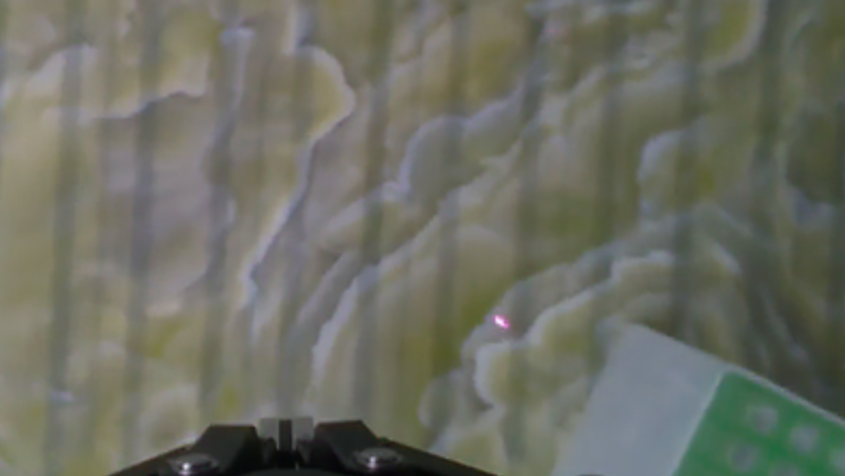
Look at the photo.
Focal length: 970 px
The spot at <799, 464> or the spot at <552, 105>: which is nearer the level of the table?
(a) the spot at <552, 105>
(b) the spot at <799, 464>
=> (a) the spot at <552, 105>
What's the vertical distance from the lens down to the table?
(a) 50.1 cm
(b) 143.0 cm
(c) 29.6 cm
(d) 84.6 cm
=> (a) 50.1 cm
